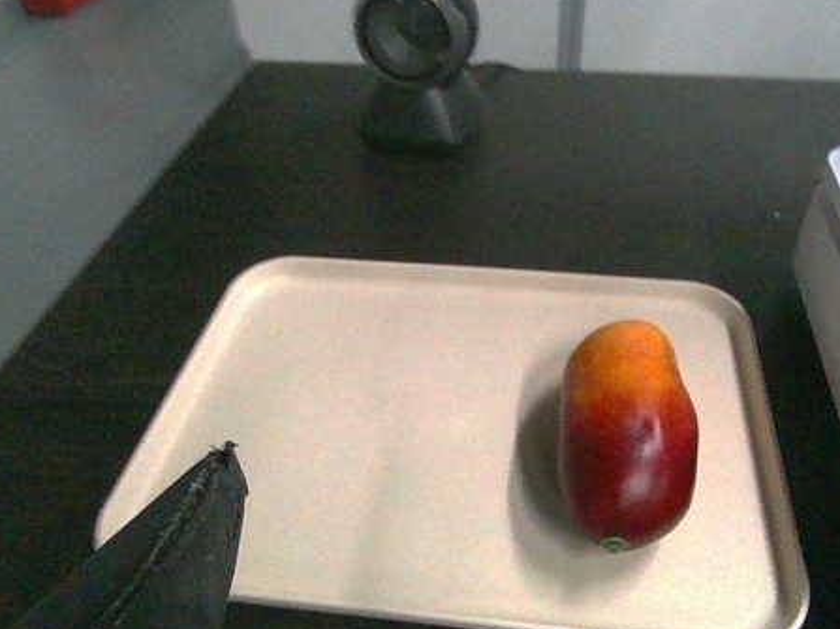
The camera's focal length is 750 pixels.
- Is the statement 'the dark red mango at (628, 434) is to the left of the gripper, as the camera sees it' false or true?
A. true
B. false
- B
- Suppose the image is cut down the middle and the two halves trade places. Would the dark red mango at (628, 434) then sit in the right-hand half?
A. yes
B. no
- B
